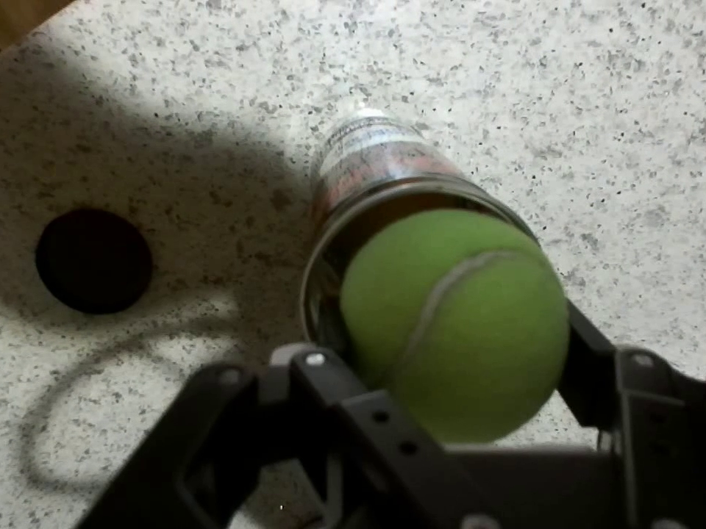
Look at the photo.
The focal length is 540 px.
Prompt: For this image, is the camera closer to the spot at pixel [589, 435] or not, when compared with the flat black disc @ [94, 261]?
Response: no

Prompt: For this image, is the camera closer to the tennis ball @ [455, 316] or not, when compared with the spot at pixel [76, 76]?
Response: yes

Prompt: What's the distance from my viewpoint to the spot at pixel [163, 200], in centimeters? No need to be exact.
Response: roughly 37 centimeters

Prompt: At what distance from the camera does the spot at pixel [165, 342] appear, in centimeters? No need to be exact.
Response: roughly 41 centimeters

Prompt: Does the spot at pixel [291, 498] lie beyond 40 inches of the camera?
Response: no

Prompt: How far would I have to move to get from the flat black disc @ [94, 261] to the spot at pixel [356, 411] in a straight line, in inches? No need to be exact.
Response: roughly 13 inches

